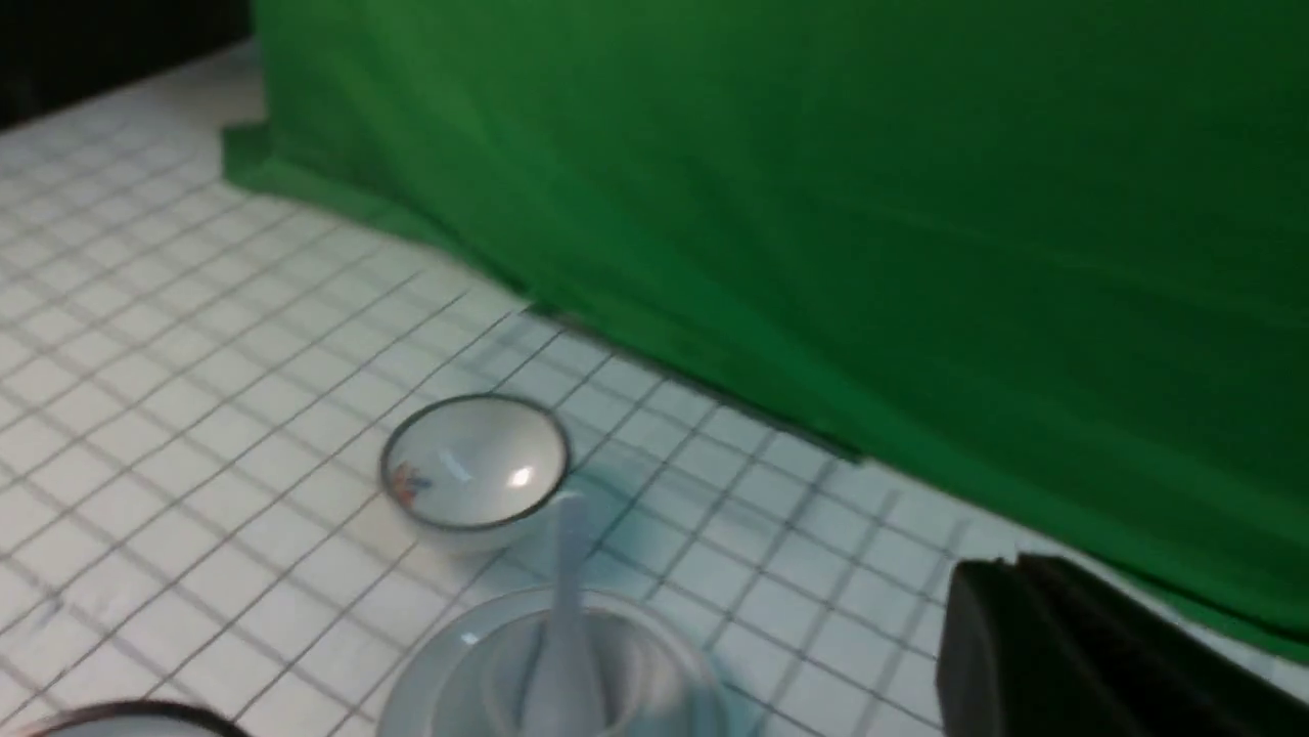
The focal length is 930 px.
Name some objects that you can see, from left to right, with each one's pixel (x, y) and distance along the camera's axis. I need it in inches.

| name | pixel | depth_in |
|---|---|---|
| white bowl | [470, 473] | 22.9 |
| green cloth | [1044, 264] | 20.9 |

